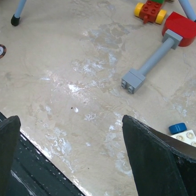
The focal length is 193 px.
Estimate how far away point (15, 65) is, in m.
0.45
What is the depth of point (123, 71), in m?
0.39
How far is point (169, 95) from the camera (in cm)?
35.8
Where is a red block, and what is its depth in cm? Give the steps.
Location: (184, 27)
Edges: (165, 22), (195, 37)
Size in the image = sqrt((195 - 165)**2 + (37 - 22)**2) = 34 px
Real size ~ 6.1 cm
Distance = focal length * real size / size in the image = 193 * 6.1 / 34 = 34.6 cm
